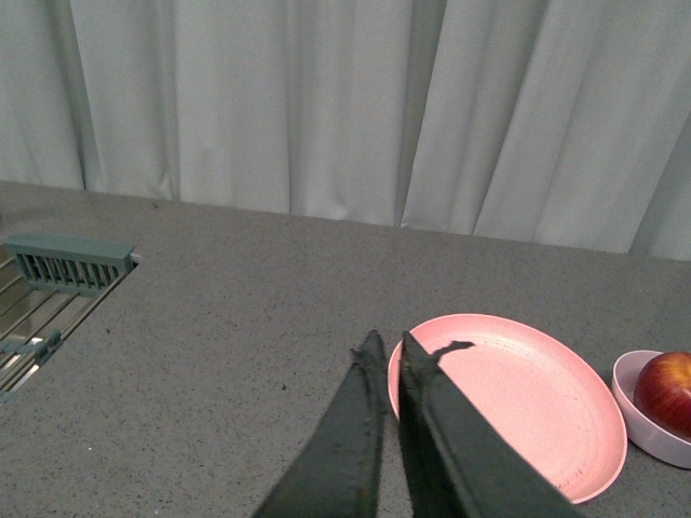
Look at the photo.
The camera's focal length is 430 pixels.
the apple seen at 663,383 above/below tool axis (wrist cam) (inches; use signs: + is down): +9
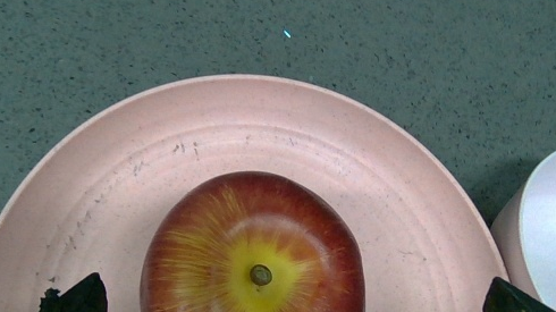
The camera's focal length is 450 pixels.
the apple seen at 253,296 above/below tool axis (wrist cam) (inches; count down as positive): +1
